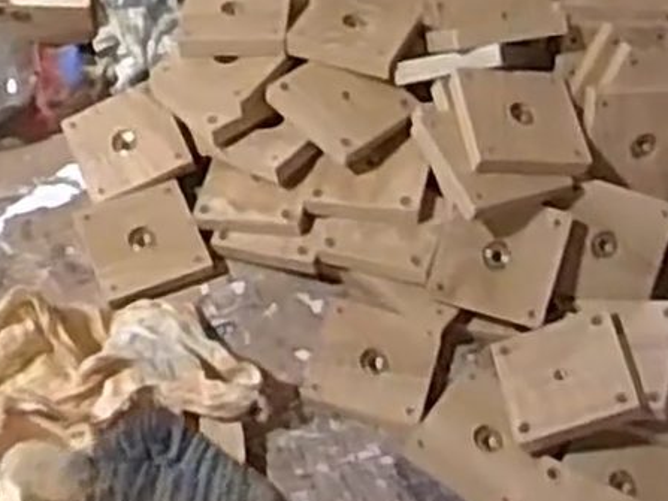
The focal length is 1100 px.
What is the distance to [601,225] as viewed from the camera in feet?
2.56

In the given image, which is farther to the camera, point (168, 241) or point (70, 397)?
point (168, 241)

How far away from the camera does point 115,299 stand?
782 millimetres

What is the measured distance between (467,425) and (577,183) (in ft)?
0.60

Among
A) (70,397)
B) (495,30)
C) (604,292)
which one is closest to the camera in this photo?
(70,397)

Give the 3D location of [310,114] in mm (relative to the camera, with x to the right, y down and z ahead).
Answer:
(-18, -99, 807)

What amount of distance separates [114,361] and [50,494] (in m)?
0.32

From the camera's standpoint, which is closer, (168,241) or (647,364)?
(647,364)

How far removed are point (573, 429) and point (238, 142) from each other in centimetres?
31.9

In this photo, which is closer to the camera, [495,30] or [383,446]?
[383,446]

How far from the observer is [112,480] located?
1.318 feet

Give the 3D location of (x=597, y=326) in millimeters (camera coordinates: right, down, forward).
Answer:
(176, 51, 744)

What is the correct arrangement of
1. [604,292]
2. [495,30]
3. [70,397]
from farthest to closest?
[495,30] > [604,292] > [70,397]

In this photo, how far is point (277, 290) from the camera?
815 millimetres

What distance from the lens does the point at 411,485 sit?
0.73 m

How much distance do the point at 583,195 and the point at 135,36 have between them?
1.192 feet

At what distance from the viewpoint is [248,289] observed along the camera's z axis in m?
0.81

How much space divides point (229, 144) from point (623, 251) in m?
0.29

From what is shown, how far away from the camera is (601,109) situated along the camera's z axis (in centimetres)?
77.9

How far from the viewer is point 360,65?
81.5 cm

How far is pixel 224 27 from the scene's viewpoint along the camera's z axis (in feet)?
2.72

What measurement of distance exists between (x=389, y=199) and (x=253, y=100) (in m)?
0.12

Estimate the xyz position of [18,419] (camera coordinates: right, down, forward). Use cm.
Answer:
(-19.6, 10.5, 67.4)
